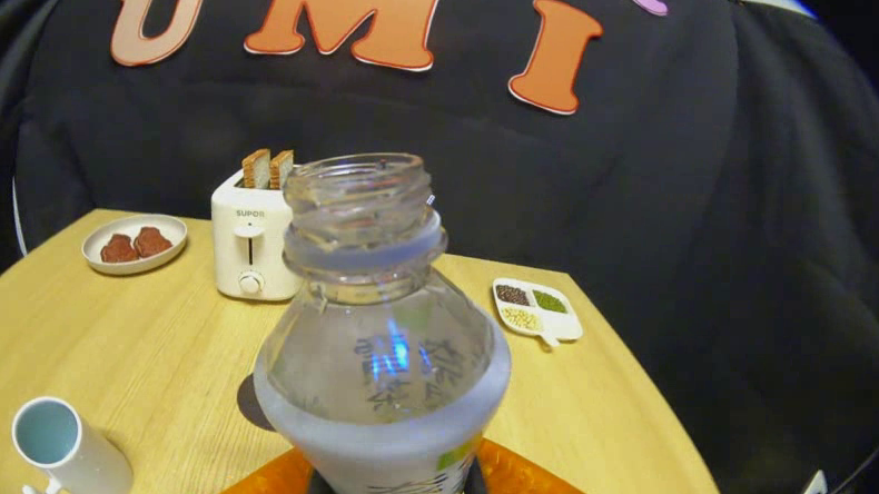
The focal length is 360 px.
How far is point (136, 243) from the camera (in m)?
0.51
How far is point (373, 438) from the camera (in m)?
0.07
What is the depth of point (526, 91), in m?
0.54
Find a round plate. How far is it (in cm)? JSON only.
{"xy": [171, 227], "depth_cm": 57.6}
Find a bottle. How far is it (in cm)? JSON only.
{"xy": [384, 355], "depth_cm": 7.3}
